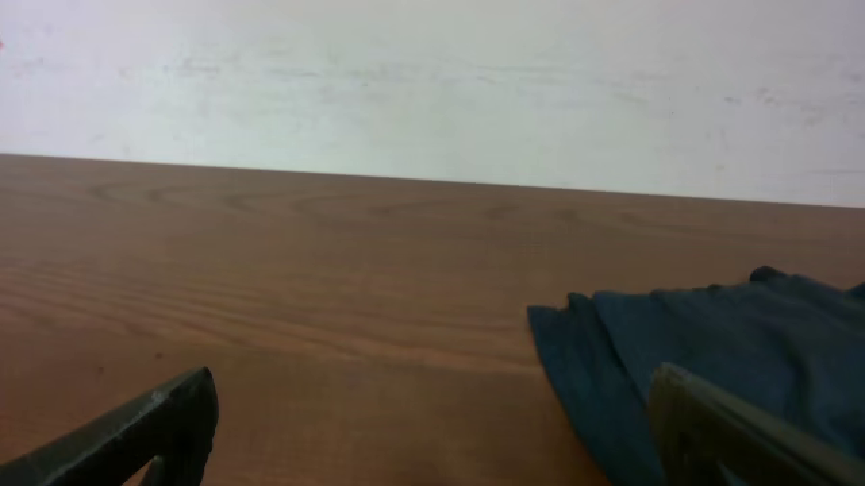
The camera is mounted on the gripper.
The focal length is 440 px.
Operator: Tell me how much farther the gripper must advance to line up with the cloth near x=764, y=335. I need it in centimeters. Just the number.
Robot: 20.1
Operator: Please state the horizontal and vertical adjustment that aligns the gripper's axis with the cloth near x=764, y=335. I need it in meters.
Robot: 0.254 to the right, 0.131 down
